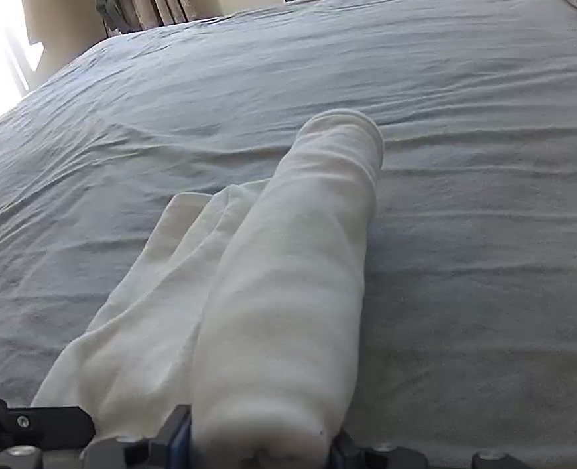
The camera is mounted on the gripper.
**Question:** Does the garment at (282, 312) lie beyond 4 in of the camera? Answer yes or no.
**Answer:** Yes

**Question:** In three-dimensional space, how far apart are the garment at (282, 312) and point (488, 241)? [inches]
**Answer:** 7

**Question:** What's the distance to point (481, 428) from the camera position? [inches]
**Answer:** 7

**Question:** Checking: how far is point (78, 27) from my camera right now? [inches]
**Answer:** 88

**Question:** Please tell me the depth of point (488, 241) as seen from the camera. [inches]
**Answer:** 11

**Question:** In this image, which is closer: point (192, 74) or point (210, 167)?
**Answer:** point (210, 167)

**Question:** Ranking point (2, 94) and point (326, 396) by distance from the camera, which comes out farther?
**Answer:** point (2, 94)

